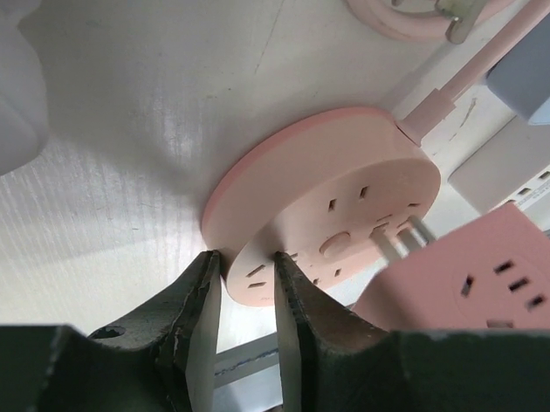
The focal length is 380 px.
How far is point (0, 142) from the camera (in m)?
0.063
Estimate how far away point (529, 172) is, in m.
0.195
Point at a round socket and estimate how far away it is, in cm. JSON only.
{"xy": [312, 175], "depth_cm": 12.3}
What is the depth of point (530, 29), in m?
0.127
